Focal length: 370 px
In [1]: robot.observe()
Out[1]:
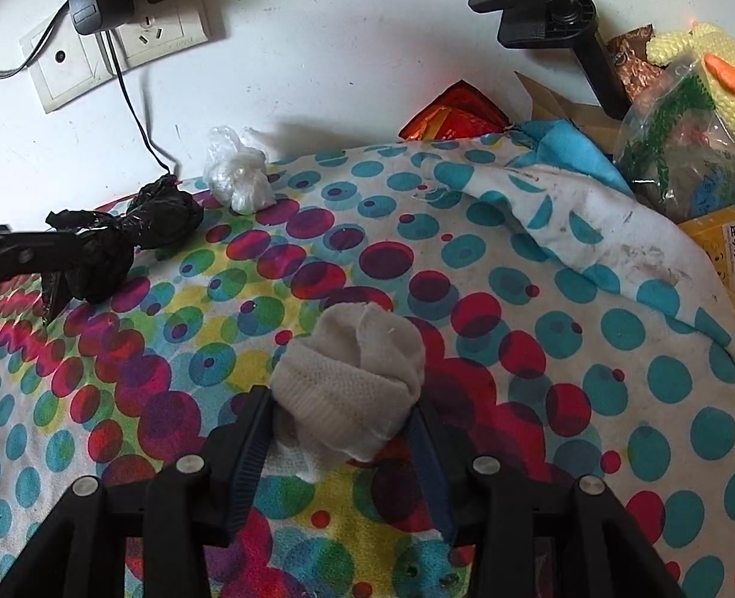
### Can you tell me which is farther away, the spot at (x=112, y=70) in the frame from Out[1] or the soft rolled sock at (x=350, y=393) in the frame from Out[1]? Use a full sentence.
Out of the spot at (x=112, y=70) in the frame from Out[1] and the soft rolled sock at (x=350, y=393) in the frame from Out[1], the one further from the camera is the spot at (x=112, y=70) in the frame from Out[1].

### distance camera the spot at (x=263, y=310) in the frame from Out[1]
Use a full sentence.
The depth of the spot at (x=263, y=310) in the frame from Out[1] is 17.6 centimetres.

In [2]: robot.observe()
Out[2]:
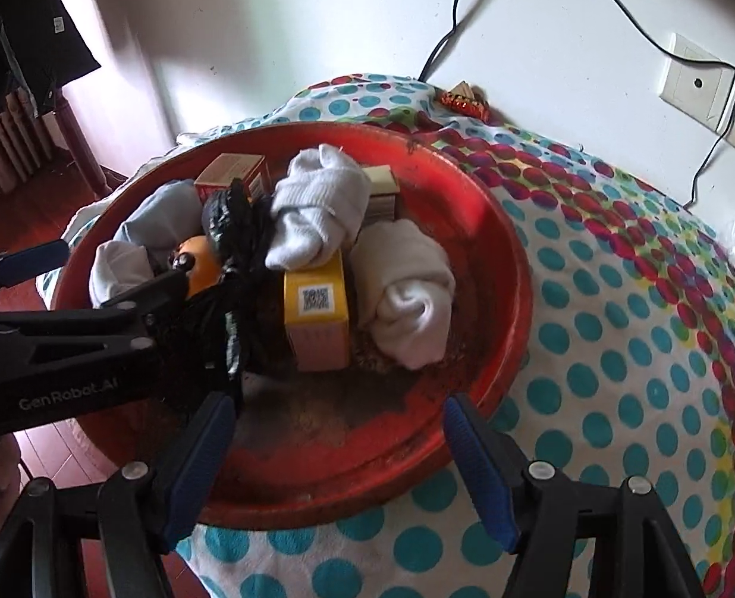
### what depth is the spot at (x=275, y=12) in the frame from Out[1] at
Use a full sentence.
The spot at (x=275, y=12) in the frame from Out[1] lies at roughly 19.8 centimetres from the camera.

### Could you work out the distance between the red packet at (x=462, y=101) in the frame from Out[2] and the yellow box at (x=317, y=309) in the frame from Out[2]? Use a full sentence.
Going straight from the red packet at (x=462, y=101) in the frame from Out[2] to the yellow box at (x=317, y=309) in the frame from Out[2] covers 36.6 centimetres.

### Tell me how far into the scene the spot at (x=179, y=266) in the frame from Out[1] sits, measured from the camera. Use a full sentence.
In camera coordinates, the spot at (x=179, y=266) in the frame from Out[1] has a depth of 20.7 centimetres.

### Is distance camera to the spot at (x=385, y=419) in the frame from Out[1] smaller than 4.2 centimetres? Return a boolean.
False

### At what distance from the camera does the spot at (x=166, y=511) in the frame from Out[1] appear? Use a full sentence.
Along the camera's viewing axis, the spot at (x=166, y=511) in the frame from Out[1] is 5.5 centimetres out.

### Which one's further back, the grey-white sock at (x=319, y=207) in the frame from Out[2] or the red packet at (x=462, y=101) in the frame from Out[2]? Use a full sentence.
Given the grey-white sock at (x=319, y=207) in the frame from Out[2] and the red packet at (x=462, y=101) in the frame from Out[2], the farther one from the lens is the red packet.

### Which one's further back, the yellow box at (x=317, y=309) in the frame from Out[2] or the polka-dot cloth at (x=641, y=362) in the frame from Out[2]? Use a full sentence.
For the yellow box at (x=317, y=309) in the frame from Out[2] versus the polka-dot cloth at (x=641, y=362) in the frame from Out[2], the deeper object is the polka-dot cloth.

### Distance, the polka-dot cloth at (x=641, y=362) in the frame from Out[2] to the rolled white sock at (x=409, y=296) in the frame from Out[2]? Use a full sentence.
The 3D distance between the polka-dot cloth at (x=641, y=362) in the frame from Out[2] and the rolled white sock at (x=409, y=296) in the frame from Out[2] comes to 18.7 centimetres.

